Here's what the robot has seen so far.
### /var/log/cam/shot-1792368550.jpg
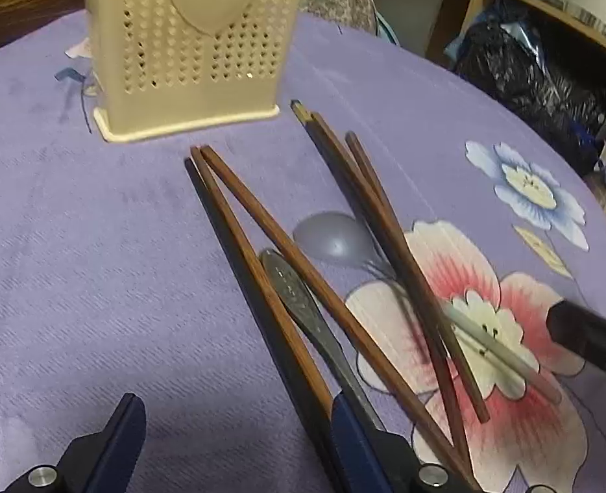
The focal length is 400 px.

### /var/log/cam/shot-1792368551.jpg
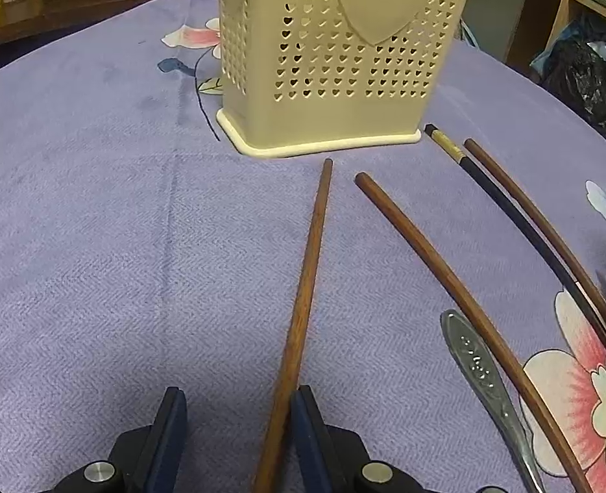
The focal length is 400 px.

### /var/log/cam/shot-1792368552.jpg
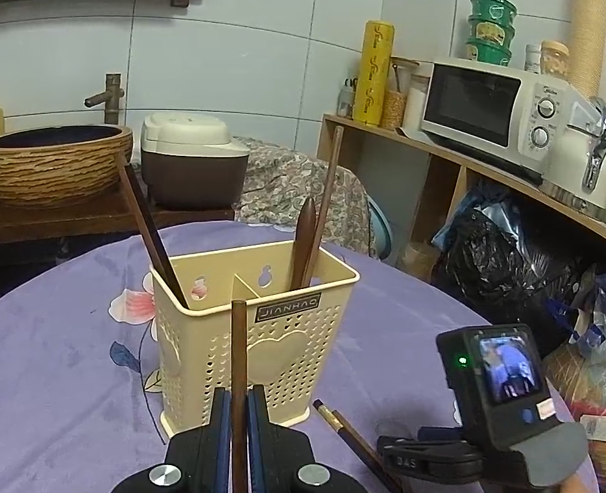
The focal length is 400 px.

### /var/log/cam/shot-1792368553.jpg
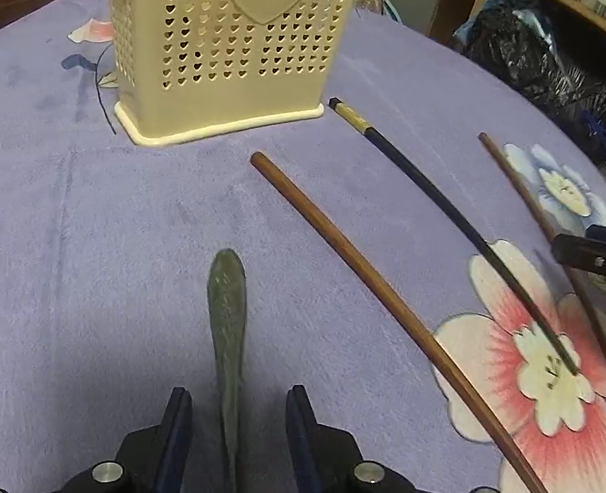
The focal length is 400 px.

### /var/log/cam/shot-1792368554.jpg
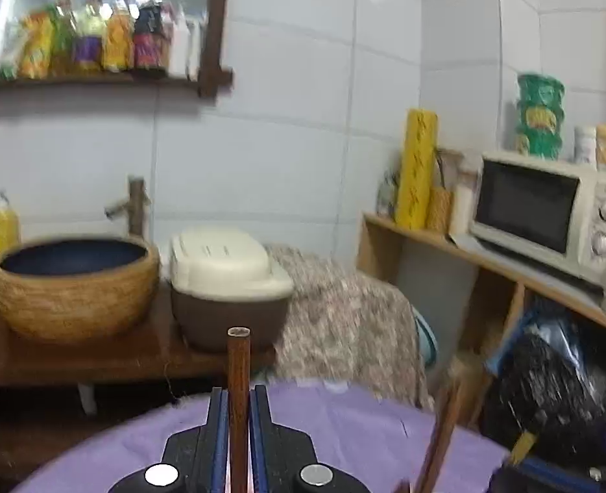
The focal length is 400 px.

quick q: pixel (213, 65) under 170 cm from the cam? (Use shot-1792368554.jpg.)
yep
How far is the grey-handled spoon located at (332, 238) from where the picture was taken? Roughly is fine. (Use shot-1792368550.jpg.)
~21 cm
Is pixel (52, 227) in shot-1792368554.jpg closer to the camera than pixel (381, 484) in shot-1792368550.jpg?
nope
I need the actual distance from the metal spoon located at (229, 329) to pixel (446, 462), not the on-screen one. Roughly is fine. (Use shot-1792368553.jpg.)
~10 cm
